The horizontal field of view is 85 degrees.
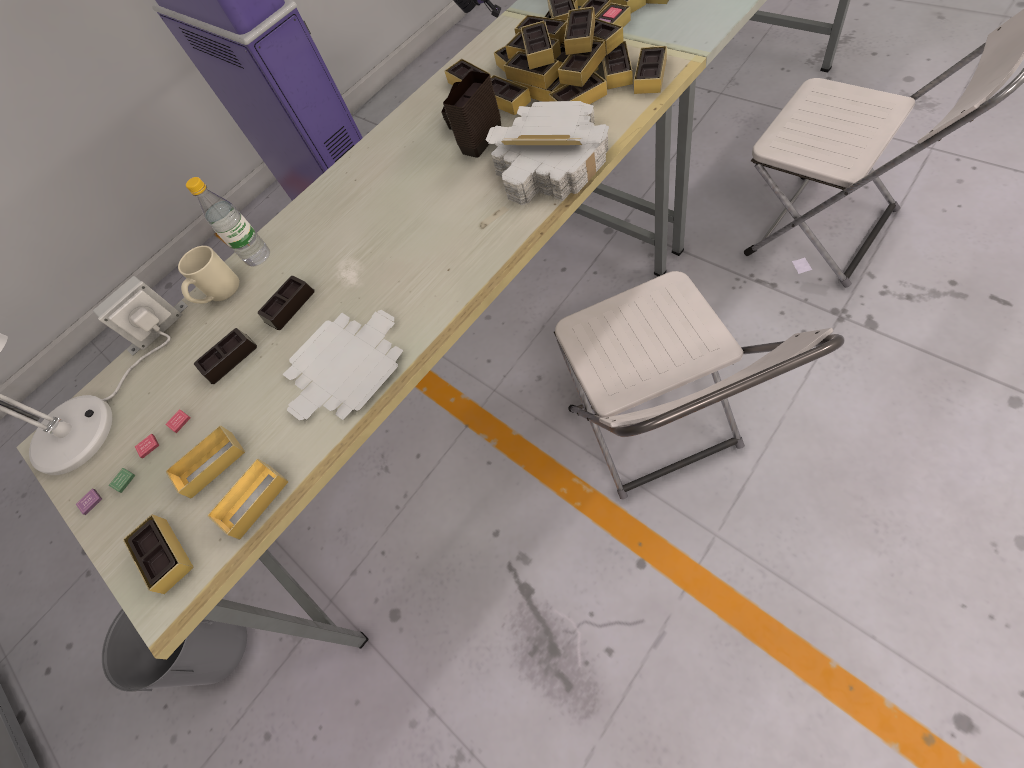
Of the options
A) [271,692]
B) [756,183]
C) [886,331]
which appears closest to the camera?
[271,692]

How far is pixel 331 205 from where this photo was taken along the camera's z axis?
1314 millimetres

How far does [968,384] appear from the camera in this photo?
5.056 ft

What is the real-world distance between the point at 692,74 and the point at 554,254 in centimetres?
88.0

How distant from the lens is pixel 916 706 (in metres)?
1.231

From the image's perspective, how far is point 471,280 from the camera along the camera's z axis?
1.107 meters

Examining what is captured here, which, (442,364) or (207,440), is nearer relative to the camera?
(207,440)

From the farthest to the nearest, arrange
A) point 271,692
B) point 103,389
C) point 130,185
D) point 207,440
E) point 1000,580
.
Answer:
point 130,185, point 271,692, point 1000,580, point 103,389, point 207,440

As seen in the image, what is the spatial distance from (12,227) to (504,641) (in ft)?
7.388

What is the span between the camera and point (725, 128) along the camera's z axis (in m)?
2.217

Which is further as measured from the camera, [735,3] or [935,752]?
[735,3]

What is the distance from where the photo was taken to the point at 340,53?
104.09 inches

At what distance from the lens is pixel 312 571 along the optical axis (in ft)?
5.519

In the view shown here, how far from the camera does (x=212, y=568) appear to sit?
921mm

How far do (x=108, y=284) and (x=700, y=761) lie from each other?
2713mm

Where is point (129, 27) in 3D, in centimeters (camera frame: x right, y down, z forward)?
(-137.3, -127.9, 201.0)

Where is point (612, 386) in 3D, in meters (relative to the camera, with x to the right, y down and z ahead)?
(0.239, 0.006, 1.331)

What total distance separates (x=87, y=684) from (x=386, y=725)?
96.3 centimetres

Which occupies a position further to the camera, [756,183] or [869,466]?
[756,183]

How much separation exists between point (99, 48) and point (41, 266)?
0.832 m

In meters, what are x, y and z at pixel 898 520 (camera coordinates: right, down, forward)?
(0.977, 0.345, 1.416)

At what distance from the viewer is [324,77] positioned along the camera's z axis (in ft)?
5.112

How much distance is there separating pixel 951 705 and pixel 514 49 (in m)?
1.789
